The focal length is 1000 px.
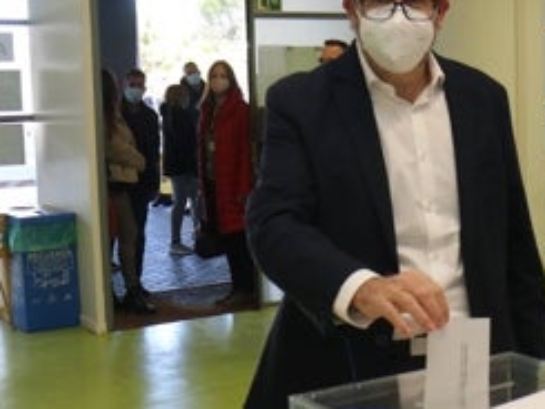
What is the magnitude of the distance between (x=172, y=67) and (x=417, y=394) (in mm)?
11425

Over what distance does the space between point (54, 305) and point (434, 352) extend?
540 cm

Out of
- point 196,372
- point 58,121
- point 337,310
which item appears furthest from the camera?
point 58,121

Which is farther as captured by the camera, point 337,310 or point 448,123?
point 448,123

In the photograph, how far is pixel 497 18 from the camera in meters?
7.16

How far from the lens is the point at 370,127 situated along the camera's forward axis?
5.64 feet

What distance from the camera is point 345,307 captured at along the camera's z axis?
144 centimetres

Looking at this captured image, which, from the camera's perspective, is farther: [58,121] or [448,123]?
[58,121]

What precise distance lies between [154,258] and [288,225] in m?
7.49

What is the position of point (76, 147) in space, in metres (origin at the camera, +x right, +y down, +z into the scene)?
(-1.18, -0.35, 6.36)

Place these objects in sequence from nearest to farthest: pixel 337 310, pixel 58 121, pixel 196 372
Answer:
1. pixel 337 310
2. pixel 196 372
3. pixel 58 121

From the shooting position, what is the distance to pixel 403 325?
4.34 feet

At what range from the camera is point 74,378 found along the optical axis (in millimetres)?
5360

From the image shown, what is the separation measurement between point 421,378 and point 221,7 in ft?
38.8

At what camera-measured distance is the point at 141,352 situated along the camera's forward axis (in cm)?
583

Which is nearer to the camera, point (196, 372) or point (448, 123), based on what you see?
point (448, 123)

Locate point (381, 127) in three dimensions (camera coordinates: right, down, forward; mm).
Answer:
(192, -135, 1753)

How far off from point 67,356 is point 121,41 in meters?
5.80

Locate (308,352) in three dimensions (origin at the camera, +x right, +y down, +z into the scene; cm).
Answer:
(7, 26, 180)

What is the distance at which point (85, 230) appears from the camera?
20.9 feet

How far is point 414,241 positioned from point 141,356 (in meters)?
4.19

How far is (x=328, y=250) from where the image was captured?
152cm

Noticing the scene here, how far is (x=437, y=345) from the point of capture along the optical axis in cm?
132
